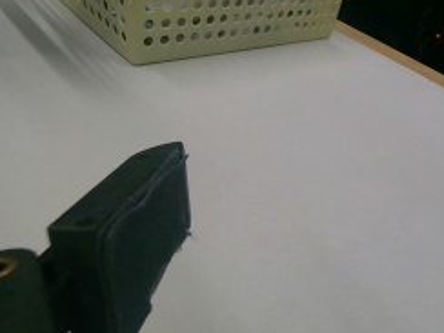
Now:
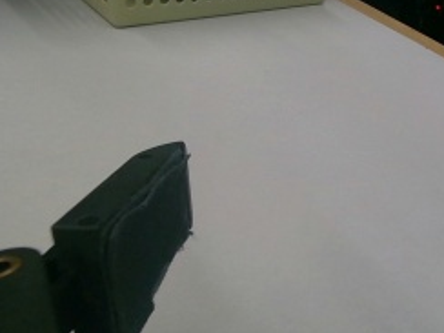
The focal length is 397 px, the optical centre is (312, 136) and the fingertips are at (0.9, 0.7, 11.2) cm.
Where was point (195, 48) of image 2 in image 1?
[209, 84]
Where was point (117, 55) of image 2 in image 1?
[135, 92]
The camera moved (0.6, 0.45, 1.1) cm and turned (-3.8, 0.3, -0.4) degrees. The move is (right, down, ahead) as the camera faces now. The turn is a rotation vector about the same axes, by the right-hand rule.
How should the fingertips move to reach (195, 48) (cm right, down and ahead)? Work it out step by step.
Same point in image 1: (209, 84)
Lens distortion: small
Without the rotation = (209, 84) rotated by (3.8, -0.3, 0.4) degrees = (206, 56)
Shift in x = 206 - 195 = 11 px
Pixels from centre = 206 - 312 = -106 px
Depth = (focal length · move right - pixels from centre · move ahead) / shift = (397 · 0.6 - (-106) · 1.1) / 11 = (238.2 - (-116.6)) / 11 = 354.8 / 11 = 32.3 cm
Right of the camera = (x - centre x) · depth / focal length = (195 - 312) · 32.3 / 397 = -9.5 cm
Down from the camera = (y - centre y) · depth / focal length = (48 - 136) · 32.3 / 397 = -7.2 cm
Offset = (right, down, depth) - fingertips = (-9.5, -7.2, 32.3) - (0.9, 0.7, 11.2) = (-10.4, -7.9, 21.1) cm
Between the fingers? no
